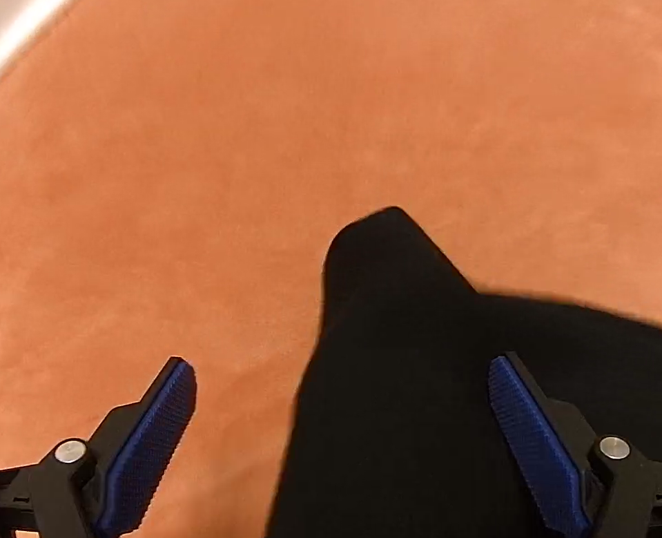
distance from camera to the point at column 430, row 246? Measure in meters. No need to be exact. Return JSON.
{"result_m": 0.18}

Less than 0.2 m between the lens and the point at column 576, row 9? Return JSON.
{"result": false}

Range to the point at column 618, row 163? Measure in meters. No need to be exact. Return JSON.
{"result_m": 0.20}

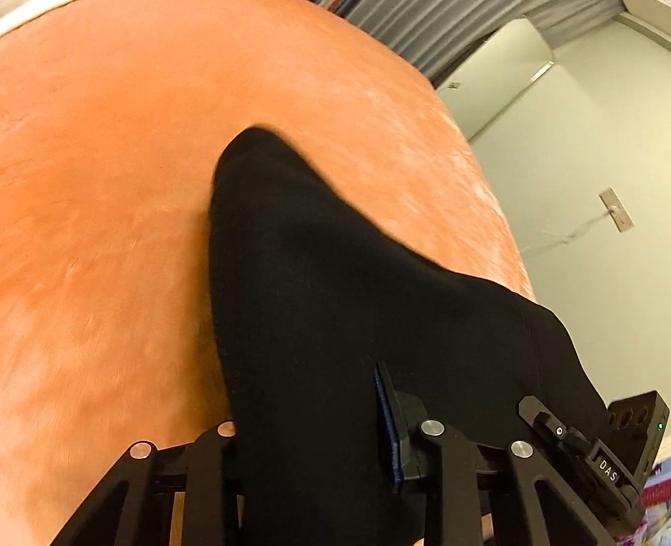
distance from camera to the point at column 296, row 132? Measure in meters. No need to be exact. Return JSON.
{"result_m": 0.31}

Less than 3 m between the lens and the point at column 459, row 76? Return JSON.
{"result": true}

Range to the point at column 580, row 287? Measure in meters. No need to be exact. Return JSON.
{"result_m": 1.19}

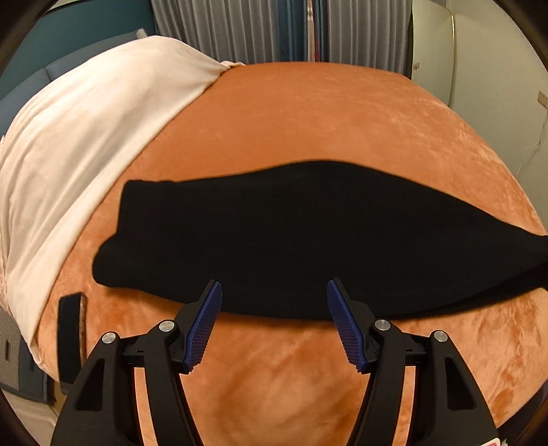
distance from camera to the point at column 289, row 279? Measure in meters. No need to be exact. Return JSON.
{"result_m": 0.22}

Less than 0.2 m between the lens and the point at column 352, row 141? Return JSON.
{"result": false}

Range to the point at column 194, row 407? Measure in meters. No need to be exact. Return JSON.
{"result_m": 0.15}

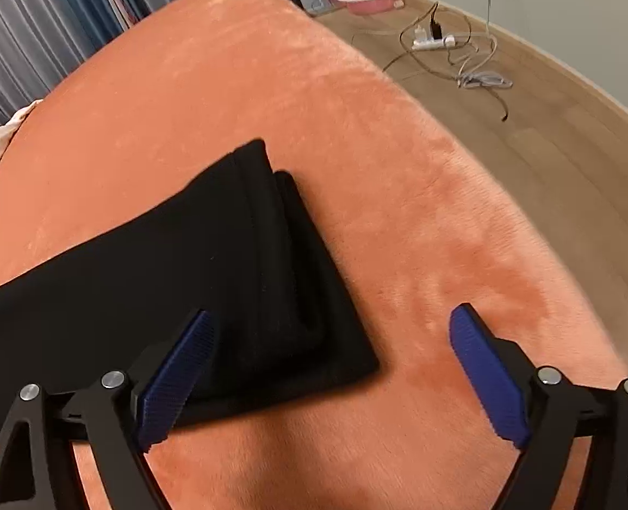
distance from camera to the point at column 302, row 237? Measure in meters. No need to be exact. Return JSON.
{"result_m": 0.17}

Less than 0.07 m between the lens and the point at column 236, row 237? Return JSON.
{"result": false}

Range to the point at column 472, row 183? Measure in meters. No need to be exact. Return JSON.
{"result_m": 0.16}

